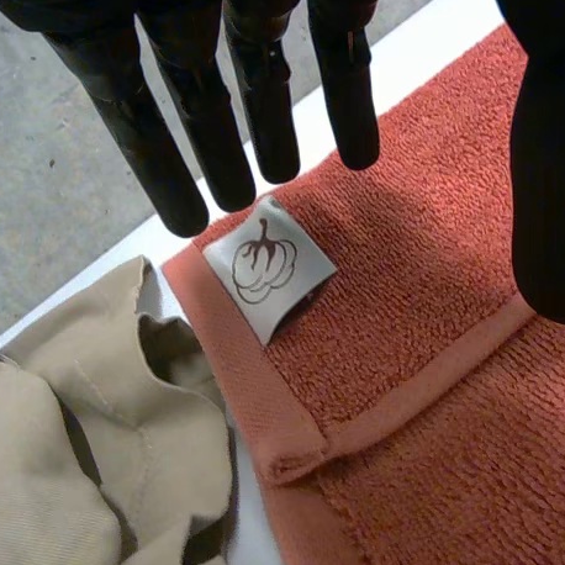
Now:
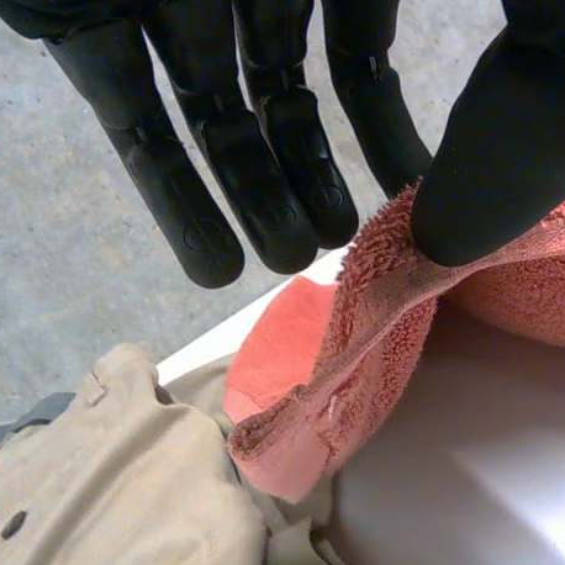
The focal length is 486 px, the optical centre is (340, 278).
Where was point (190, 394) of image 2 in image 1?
[32, 348]
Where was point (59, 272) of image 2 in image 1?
out of view
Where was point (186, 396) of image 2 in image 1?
[30, 354]
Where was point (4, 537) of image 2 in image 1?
out of view
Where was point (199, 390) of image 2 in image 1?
[47, 344]
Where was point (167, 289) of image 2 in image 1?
[6, 228]
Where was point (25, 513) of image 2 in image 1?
out of view
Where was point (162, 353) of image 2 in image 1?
[16, 310]
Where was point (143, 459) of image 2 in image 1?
out of view
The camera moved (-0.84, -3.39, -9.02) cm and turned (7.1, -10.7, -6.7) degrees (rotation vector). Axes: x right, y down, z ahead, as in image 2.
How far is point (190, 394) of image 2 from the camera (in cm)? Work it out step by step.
In image 1: (32, 348)
Lens distortion: small
Without the rotation = (32, 348) rotated by (-7.1, 10.7, 6.7) degrees = (133, 372)
Disparity in x = 133 - 190 = -57 px
Pixels from centre = 133 - 340 = -207 px
Depth = (focal length × move right - pixels from centre × move ahead) / disparity = (486 × (-0.84) - (-207) × (-9.02)) / (-57) = (-408.24 - 1867.14) / (-57) = -2275.38 / (-57) = 39.9 cm
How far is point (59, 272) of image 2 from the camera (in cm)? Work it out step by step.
In image 1: out of view, so can't triangulate
Depth by eye ≈ 57.5 cm
